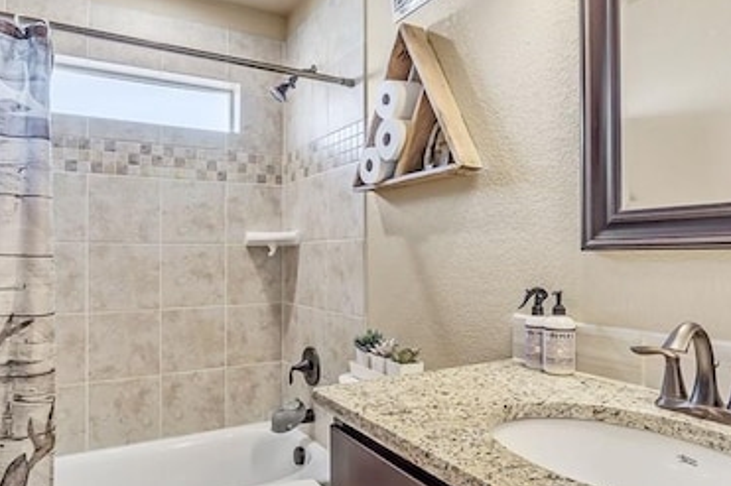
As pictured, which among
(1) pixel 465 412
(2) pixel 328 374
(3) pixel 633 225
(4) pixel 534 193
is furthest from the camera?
(2) pixel 328 374

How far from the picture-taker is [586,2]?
111 cm

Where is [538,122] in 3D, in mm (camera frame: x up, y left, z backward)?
(273, -397, -1204)

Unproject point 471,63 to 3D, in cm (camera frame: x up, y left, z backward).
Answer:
(48, -28, -141)

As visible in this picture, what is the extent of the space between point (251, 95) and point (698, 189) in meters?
2.01

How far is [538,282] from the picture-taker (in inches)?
46.9

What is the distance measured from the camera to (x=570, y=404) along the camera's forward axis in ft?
2.85

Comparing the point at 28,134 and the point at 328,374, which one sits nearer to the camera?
the point at 28,134

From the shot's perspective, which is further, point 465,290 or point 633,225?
point 465,290

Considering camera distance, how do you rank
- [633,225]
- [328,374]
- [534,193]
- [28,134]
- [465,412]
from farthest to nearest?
1. [328,374]
2. [28,134]
3. [534,193]
4. [633,225]
5. [465,412]

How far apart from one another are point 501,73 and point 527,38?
0.33ft

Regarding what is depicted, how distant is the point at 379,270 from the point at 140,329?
1140 millimetres

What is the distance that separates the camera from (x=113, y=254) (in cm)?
212

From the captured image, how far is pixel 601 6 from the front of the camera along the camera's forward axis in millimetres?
1086

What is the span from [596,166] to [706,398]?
1.58ft

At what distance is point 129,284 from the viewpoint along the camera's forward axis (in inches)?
84.4

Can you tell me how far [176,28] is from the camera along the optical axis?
230 centimetres

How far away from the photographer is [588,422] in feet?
2.83

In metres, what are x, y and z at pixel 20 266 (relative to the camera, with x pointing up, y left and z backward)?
(-0.07, 1.01, -1.42)

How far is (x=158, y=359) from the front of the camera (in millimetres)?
2191

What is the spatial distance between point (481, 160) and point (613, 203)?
0.39m

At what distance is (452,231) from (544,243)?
0.32m

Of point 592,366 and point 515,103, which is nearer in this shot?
point 592,366
